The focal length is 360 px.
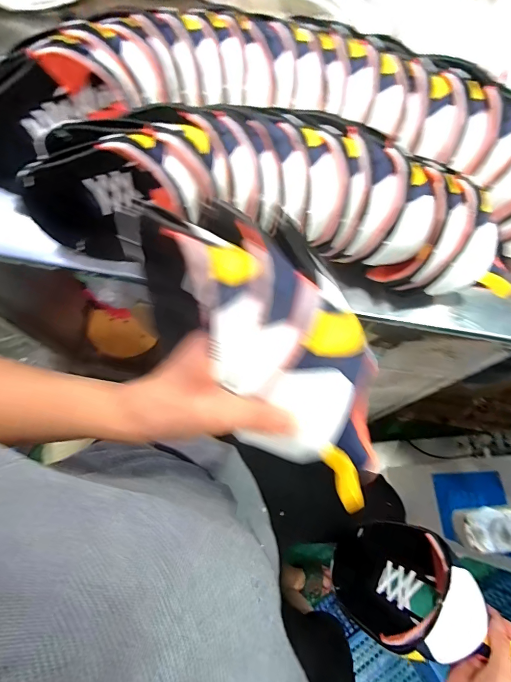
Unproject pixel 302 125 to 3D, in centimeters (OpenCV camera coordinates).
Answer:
(5.3, -24.0, 41.2)

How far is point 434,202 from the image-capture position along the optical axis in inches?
16.10

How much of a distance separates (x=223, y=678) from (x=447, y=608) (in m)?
0.324

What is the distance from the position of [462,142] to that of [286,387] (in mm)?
418

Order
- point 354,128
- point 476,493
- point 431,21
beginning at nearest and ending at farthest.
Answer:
point 354,128
point 431,21
point 476,493

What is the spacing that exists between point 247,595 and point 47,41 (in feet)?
1.982

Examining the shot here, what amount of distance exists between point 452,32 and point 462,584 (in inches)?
29.33

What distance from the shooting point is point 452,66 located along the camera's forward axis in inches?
17.41

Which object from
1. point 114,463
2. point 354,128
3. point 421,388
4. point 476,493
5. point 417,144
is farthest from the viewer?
point 421,388

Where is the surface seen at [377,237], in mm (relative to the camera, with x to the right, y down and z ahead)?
(146, -122, 427)

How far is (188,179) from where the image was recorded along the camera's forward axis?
1.346ft

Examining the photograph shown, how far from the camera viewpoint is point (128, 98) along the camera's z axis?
47.6cm

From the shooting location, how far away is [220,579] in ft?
0.715

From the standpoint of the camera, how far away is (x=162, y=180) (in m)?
0.410

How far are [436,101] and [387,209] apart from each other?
0.164 metres

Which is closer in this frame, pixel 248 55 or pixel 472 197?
pixel 472 197

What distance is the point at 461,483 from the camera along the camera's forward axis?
707 mm

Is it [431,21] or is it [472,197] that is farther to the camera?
[431,21]

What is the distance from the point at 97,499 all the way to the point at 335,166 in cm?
39.0

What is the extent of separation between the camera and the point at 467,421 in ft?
3.844

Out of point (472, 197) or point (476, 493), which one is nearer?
point (472, 197)

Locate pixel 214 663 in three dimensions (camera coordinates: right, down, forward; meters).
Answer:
(-0.022, 0.179, 0.194)

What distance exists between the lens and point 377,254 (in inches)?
16.95
